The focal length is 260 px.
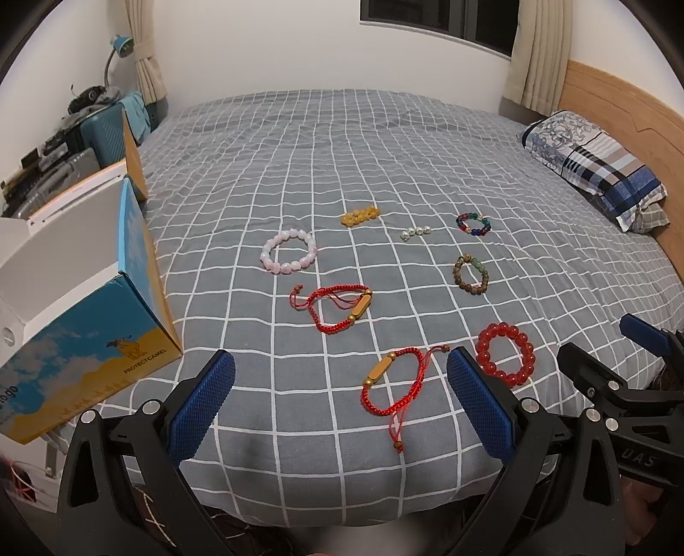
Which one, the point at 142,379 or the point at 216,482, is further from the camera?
the point at 142,379

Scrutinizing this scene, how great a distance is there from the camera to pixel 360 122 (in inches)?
31.46

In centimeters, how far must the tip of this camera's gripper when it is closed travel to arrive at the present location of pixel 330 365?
10.5

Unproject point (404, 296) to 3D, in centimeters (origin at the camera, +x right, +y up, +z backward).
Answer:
(7.0, -1.7, -28.5)

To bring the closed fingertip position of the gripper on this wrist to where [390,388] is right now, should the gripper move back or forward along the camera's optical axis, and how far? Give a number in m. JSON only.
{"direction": "forward", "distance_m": 0.080}

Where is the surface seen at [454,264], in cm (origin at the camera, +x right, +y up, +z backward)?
(15.0, 2.3, -32.4)

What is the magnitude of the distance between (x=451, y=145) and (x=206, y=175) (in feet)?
2.39

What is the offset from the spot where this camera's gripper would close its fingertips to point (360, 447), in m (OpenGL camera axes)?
(0.016, -0.094, -0.045)

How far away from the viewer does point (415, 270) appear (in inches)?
12.21

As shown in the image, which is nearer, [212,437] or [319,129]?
[212,437]

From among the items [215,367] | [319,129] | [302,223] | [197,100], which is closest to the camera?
[215,367]

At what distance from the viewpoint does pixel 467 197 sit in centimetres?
44.9

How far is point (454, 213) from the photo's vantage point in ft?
1.33

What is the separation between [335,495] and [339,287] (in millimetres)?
209

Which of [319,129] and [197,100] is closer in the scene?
[319,129]

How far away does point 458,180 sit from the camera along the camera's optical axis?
53.0cm

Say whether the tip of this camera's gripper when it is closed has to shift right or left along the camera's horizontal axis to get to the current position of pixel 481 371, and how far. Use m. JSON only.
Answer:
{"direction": "right", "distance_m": 0.054}

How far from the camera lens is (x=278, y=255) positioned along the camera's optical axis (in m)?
0.32

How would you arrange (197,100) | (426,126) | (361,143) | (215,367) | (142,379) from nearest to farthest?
(215,367) < (142,379) < (361,143) < (426,126) < (197,100)

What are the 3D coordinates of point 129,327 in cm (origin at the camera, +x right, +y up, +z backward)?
(-17.1, -3.8, -16.1)

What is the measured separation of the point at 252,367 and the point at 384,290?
6.37 inches

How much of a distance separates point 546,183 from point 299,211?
783 millimetres

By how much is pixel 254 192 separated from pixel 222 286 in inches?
8.62

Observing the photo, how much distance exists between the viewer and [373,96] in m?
0.92

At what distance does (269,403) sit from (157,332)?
116mm

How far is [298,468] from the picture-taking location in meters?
0.16

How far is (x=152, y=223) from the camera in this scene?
1.205 feet
